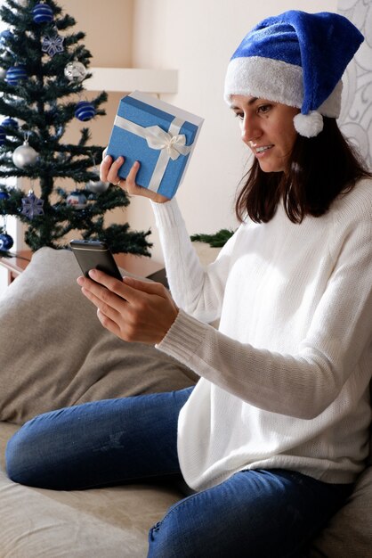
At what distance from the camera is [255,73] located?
147cm

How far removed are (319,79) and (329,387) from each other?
55cm

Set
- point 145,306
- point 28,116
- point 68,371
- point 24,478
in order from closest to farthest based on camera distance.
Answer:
1. point 145,306
2. point 24,478
3. point 68,371
4. point 28,116

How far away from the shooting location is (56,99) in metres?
2.67

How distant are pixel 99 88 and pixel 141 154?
1805 mm

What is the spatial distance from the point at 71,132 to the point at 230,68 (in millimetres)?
2119

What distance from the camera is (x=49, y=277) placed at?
2.18m

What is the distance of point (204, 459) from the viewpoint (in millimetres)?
1573

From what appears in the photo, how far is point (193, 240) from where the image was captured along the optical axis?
2.63 metres

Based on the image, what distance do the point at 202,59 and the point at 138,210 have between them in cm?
87

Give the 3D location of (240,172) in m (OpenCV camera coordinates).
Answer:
(0.20, -0.39, 2.88)

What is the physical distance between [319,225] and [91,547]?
719 millimetres

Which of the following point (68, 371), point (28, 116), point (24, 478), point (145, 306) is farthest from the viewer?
point (28, 116)

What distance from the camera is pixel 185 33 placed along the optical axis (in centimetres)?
324

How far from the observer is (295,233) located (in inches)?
59.4

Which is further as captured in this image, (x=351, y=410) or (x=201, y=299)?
(x=201, y=299)

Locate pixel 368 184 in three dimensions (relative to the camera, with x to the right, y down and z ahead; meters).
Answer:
(0.34, -0.17, 1.43)

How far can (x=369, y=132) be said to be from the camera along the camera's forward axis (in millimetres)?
1998

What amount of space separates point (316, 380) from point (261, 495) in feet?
0.75

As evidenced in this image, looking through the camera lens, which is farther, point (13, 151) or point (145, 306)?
point (13, 151)

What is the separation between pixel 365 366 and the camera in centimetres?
143

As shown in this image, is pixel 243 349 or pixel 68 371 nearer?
pixel 243 349

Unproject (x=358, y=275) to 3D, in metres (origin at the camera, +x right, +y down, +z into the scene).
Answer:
(0.29, -0.01, 1.32)
